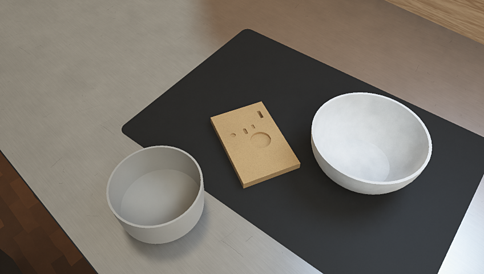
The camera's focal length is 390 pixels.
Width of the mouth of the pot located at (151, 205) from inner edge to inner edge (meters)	0.125
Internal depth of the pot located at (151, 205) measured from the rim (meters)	0.054
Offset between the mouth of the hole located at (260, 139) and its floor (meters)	0.005
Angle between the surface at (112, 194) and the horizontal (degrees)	88
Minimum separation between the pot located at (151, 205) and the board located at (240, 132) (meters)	0.058
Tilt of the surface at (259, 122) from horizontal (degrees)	0
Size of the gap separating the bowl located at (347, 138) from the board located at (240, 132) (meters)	0.028
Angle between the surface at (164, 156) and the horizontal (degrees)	87
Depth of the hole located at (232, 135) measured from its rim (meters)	0.003
